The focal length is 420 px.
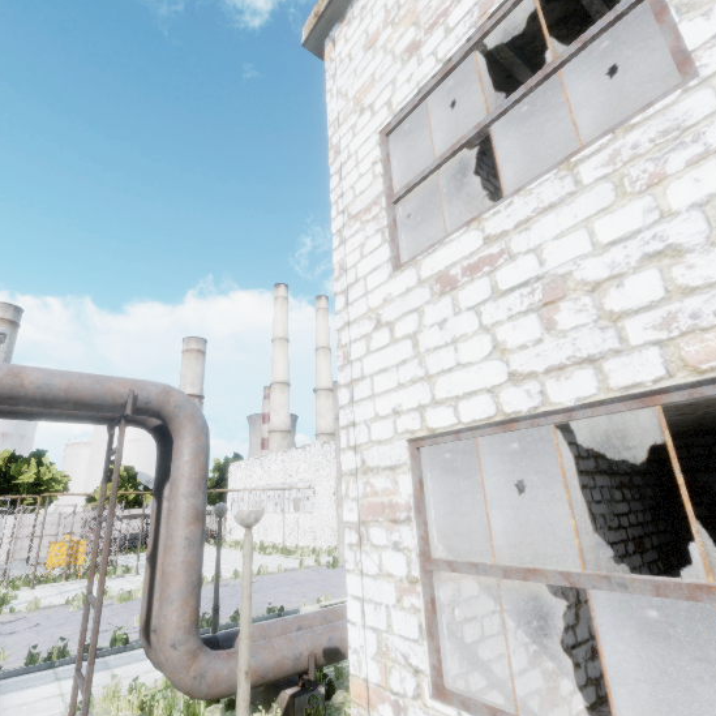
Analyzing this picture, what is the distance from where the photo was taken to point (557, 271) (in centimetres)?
320

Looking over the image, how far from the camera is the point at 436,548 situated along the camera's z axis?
4021 millimetres

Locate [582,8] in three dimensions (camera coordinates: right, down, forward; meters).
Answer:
(3.89, -6.06, 7.24)

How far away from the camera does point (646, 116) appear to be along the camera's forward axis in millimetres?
2873

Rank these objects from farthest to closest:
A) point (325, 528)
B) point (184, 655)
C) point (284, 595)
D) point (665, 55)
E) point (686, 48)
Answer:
point (325, 528), point (284, 595), point (665, 55), point (184, 655), point (686, 48)

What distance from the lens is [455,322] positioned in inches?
154

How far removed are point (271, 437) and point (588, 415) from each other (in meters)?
51.2

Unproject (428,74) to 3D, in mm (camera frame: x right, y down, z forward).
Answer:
(818, -3285, 4820)

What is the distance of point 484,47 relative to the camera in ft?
14.8

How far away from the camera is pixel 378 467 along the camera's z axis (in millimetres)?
4421

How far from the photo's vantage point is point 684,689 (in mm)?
6587

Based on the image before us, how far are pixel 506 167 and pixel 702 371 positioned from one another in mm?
8914

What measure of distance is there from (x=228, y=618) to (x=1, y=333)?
533 inches

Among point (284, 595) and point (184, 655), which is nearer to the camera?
point (184, 655)

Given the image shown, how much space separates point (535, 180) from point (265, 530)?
127ft

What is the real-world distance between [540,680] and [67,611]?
17.6 m

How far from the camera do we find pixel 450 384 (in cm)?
384

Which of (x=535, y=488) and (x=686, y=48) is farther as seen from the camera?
(x=535, y=488)

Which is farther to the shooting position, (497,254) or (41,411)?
(41,411)

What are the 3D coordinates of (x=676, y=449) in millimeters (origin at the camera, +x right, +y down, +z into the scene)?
(7554, 2160, 10085)

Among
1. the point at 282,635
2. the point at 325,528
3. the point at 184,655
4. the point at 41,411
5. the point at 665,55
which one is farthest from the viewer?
the point at 325,528

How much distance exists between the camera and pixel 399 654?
3811 mm

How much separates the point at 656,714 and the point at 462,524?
154 inches
